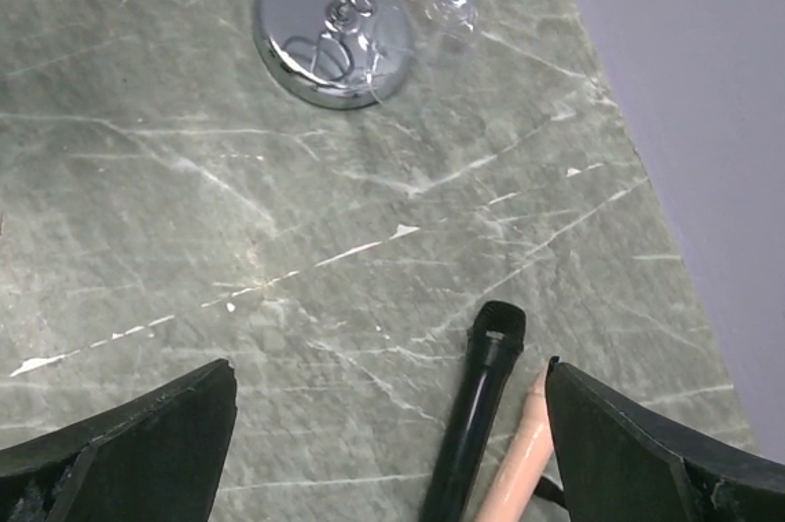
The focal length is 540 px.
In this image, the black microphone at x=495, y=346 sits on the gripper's right.
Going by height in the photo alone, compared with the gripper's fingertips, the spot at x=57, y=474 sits lower.
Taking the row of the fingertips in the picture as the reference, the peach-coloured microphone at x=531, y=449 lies below it.
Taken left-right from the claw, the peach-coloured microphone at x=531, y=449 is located 107 millimetres right.
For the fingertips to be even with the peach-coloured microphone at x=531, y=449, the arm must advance 118 millimetres.
